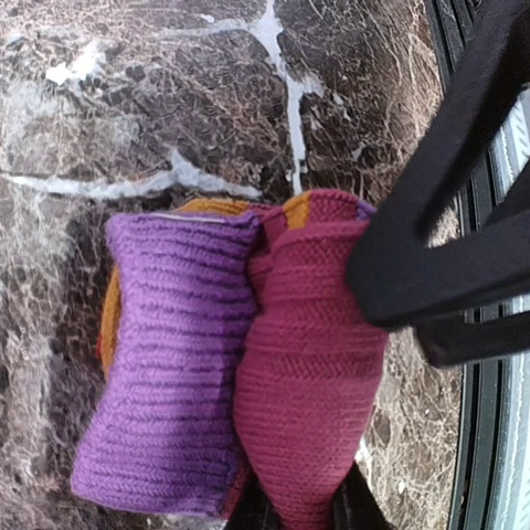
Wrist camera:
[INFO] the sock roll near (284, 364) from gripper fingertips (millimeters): 38
